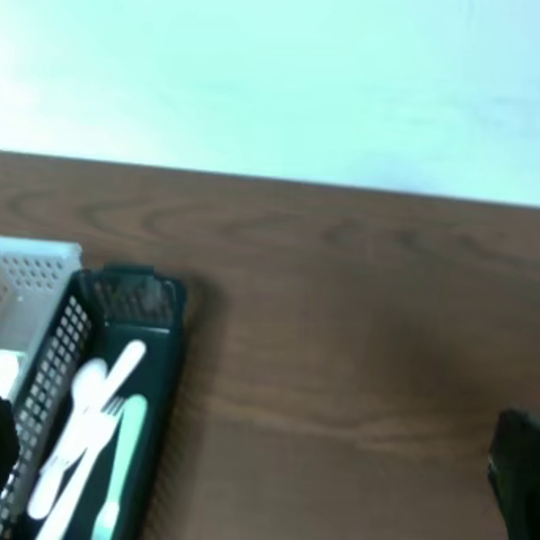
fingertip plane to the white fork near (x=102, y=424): 31.3 centimetres
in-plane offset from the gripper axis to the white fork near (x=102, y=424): Left: 14.7 centimetres and down: 28.8 centimetres
